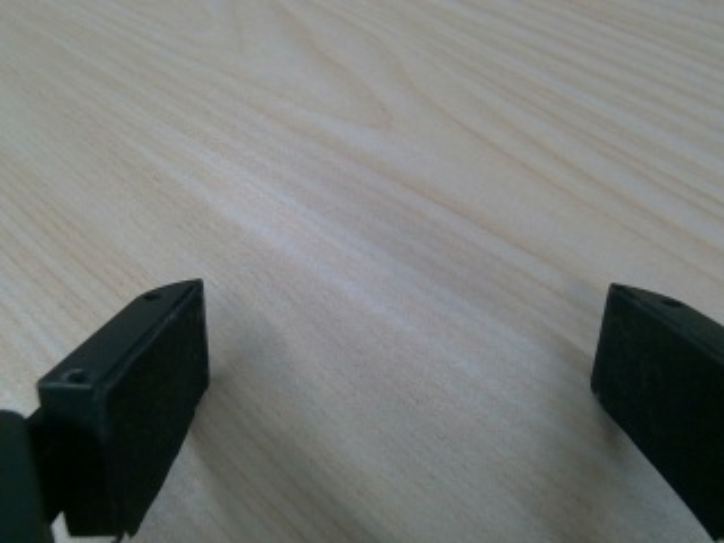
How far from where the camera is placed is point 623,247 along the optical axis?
11.9 centimetres

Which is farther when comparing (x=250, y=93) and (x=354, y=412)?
(x=250, y=93)

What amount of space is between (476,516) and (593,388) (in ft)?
0.12

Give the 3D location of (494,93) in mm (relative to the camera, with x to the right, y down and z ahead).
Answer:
(39, -52, 144)

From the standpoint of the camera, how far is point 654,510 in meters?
0.09

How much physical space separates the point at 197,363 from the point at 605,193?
107mm

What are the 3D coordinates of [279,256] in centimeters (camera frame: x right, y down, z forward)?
(-2.0, -0.3, 11.6)

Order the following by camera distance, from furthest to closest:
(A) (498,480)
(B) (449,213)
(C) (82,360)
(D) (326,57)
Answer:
(D) (326,57) → (B) (449,213) → (A) (498,480) → (C) (82,360)

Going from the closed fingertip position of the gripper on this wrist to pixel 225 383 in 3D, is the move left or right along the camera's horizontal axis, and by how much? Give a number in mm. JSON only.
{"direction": "left", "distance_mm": 35}

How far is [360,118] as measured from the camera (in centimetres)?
13.8

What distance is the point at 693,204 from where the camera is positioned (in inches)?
4.95

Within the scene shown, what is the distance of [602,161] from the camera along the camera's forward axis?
0.433ft

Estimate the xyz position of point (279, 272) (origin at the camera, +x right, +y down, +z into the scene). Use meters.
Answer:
(-0.019, 0.000, 0.114)

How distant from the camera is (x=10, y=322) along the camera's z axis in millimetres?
107

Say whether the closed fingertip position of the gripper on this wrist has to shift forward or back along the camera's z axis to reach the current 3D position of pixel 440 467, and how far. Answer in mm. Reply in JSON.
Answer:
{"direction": "back", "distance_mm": 18}

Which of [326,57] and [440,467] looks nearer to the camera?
[440,467]

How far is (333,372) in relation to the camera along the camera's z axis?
10.3 centimetres

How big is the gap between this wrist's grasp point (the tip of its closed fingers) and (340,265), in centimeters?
1.4

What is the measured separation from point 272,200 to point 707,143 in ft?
0.39

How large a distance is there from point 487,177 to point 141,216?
0.291 ft

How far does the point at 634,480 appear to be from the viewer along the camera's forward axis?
0.310ft

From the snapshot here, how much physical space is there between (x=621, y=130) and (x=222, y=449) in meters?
0.13

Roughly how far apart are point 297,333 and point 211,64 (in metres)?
0.09

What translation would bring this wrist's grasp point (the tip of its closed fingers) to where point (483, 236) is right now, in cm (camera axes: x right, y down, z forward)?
(2.3, -1.5, 0.8)

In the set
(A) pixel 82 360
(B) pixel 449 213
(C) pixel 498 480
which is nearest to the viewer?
(A) pixel 82 360

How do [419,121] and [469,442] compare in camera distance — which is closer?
[469,442]

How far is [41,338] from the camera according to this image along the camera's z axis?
10.5cm
